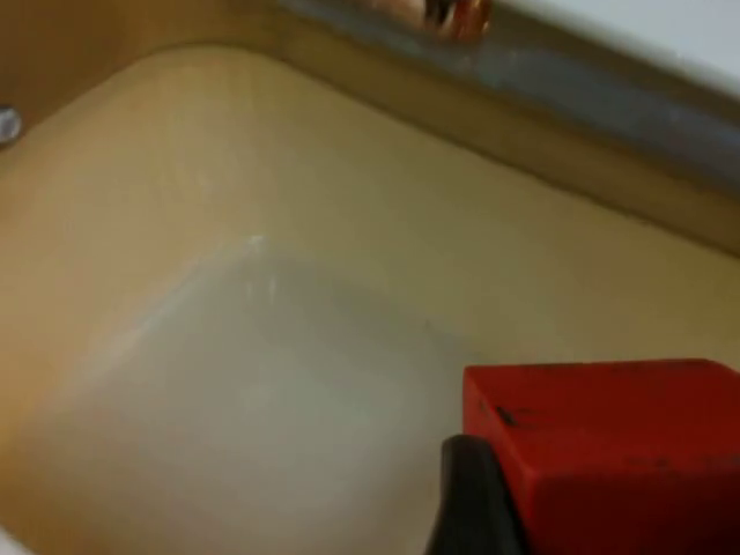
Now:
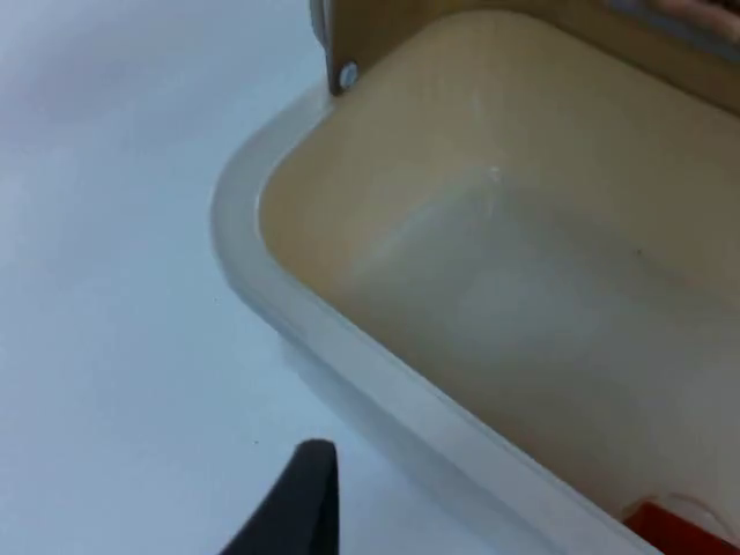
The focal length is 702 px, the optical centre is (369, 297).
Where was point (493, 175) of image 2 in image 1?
[261, 246]
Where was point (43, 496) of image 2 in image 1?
out of view
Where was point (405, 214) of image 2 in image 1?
[147, 301]
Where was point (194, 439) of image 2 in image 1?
out of view
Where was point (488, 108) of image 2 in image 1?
[240, 167]
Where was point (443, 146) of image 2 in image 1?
[190, 214]
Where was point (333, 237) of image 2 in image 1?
[29, 341]
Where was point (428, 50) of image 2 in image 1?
[141, 95]
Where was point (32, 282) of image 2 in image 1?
out of view
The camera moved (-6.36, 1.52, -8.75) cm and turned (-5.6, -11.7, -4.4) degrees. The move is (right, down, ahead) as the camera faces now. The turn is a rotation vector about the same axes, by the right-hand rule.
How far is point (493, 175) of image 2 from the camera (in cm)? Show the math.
Same point in image 1: (261, 246)
Lens distortion: small
Corrected for the turn = (261, 246) rotated by (5.6, 11.7, 4.4) degrees = (412, 174)
Parallax in x = 412 - 493 = -81 px
Pixels from centre = 412 - 369 = 43 px
Depth = (focal length * move right - pixels from centre * move ahead) / parallax = (702 * (-6.36) - 43 * (-8.75)) / (-81) = (-4464.72 - (-376.25)) / (-81) = -4088.47 / (-81) = 50.5 cm
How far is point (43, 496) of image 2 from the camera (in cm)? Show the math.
Same point in image 1: out of view, so can't triangulate
Estimated depth ≈ 39.9 cm
